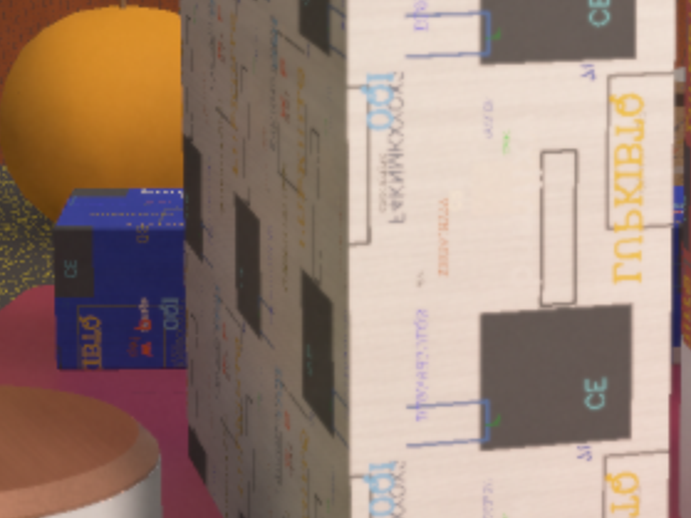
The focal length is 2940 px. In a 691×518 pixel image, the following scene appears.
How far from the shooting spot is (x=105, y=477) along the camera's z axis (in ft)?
1.872

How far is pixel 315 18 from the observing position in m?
0.521

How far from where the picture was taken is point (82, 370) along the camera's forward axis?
30.29 inches

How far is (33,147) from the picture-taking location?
89.0 centimetres

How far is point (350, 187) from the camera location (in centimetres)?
50.2

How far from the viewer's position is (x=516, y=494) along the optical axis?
521 mm

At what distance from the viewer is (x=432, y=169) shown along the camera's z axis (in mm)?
504

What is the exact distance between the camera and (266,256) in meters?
0.581

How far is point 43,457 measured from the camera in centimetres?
57.8
